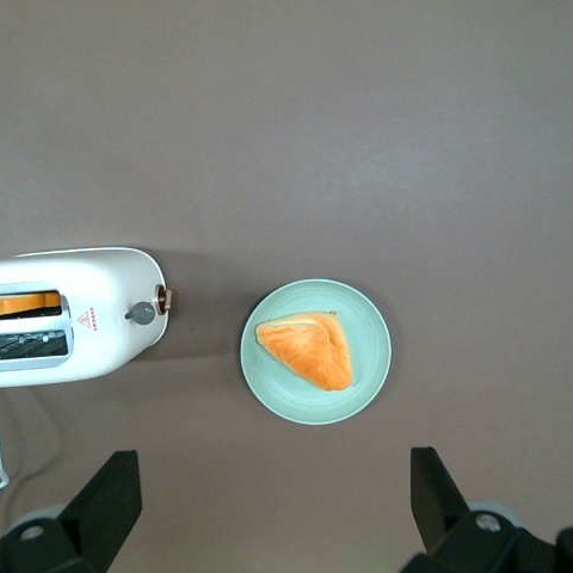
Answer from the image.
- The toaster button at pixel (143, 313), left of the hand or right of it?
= left
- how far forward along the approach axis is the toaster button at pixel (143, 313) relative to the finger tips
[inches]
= 13
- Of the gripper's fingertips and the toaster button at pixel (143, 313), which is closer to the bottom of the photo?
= the gripper's fingertips
